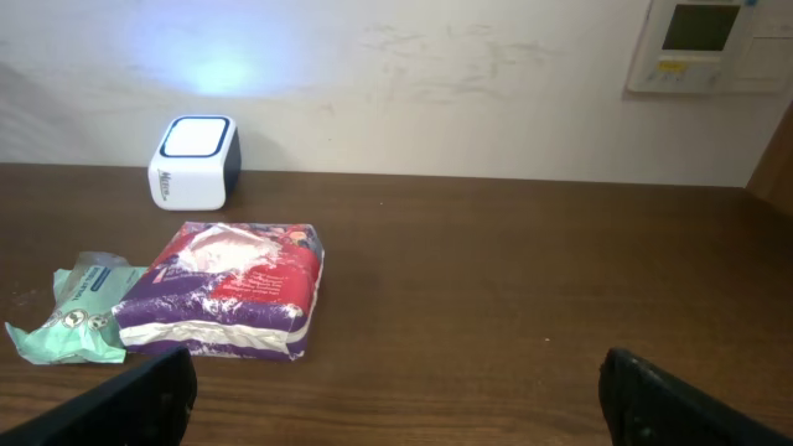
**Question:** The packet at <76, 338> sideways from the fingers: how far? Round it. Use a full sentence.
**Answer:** Measured left/right from the fingertips, the packet at <76, 338> sits 22 cm to the left.

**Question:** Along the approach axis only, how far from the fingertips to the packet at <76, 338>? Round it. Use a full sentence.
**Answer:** The along-axis distance from the fingertips to the packet at <76, 338> works out to 14 cm.

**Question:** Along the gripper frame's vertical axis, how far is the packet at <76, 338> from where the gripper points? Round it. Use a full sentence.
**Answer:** The up/down move of the end effector in its own frame that lines it up with the packet at <76, 338> is 12 cm down.

